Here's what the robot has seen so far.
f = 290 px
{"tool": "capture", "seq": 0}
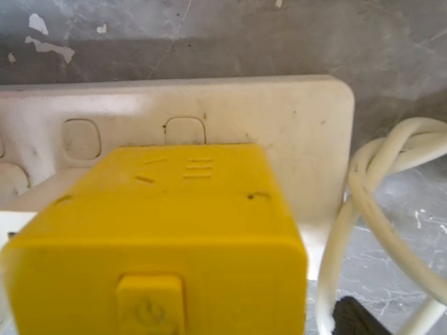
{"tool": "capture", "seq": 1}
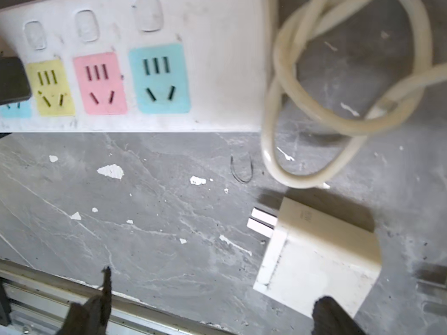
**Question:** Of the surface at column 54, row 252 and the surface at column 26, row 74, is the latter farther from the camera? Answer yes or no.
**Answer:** No

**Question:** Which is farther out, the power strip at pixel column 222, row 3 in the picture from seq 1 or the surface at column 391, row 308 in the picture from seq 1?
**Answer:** The surface at column 391, row 308 in the picture from seq 1

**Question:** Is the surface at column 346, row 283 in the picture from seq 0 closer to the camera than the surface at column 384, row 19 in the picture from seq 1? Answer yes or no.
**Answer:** No

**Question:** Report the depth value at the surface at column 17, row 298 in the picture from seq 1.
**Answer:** Approximately 0.353 metres

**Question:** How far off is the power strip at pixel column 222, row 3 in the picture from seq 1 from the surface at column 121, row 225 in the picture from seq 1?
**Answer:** Approximately 0.190 metres

